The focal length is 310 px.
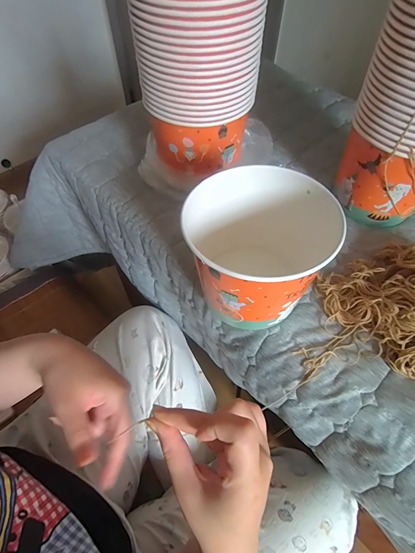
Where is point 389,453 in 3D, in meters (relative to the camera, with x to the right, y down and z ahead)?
(0.193, 0.188, 0.318)

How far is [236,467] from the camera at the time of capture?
0.652 feet

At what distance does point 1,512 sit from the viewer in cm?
25.2

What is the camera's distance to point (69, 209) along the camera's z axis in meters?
0.71

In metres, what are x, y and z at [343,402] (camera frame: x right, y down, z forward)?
(0.154, 0.144, 0.343)

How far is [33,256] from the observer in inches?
29.43

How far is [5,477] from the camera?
0.892 ft

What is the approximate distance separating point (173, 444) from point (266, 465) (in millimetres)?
71

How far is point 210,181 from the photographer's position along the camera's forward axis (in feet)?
1.16

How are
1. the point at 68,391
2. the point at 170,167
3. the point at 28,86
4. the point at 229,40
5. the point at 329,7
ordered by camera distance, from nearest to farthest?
1. the point at 68,391
2. the point at 229,40
3. the point at 170,167
4. the point at 329,7
5. the point at 28,86

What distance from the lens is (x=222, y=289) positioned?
1.052 ft

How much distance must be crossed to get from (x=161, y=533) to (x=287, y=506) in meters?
0.18

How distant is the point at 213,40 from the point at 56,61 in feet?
4.93

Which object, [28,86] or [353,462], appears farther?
[28,86]

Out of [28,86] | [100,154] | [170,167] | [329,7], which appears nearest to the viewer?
[170,167]

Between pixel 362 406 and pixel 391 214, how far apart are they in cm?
29.3

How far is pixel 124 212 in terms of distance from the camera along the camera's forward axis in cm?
51.3

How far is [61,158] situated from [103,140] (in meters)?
0.09

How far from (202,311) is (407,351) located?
261 millimetres

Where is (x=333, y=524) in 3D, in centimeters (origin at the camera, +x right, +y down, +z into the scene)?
(16.9, 33.4, 39.9)

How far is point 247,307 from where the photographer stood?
0.33m

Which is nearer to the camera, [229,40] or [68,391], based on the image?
[68,391]
